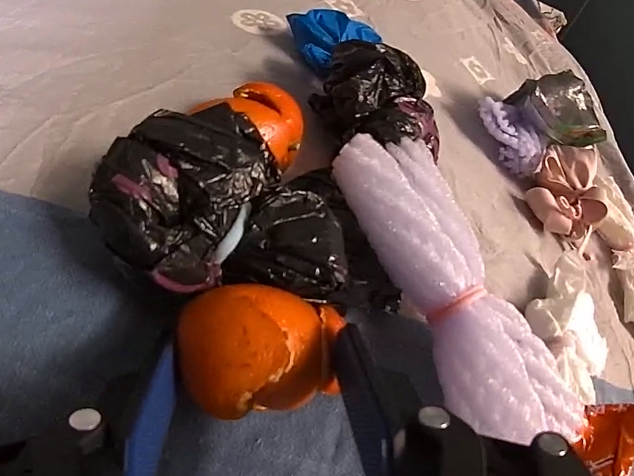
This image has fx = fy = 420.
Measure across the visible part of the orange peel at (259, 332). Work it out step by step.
Real span ≈ 3.6 cm
Edges: (257, 284), (264, 410)
Span in pixels = sqrt((264 - 257)^2 + (410 - 284)^2) = 126 px
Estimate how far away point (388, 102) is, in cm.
19.2
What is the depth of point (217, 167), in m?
0.132
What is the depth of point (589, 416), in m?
0.125
